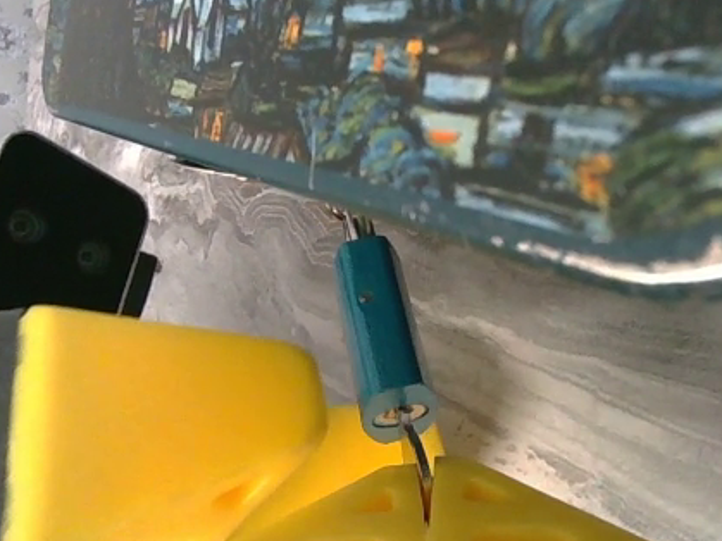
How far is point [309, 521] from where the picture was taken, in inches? About 3.0 inches.
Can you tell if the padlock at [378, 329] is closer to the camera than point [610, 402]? Yes
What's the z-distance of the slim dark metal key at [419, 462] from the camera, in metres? The slim dark metal key at [419, 462] sits about 0.090 metres away.
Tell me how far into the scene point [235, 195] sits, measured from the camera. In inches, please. 9.7 inches or so.
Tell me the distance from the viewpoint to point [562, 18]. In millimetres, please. Roughly 38 millimetres from the viewpoint.
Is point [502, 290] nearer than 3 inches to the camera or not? No
